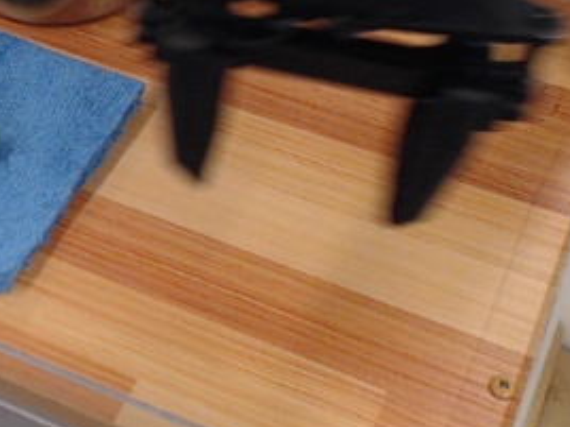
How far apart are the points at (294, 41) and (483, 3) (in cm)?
4.6
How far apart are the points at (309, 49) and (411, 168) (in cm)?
4.1
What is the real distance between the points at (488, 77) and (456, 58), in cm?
0.9
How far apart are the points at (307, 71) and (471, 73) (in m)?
0.04
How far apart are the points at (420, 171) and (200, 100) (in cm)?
5.8
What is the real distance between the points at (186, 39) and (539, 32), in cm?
8.3
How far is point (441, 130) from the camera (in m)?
0.32
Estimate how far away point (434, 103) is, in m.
0.31
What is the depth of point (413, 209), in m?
0.34
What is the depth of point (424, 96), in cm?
31.6
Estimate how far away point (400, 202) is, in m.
0.34
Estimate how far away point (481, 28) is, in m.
0.30
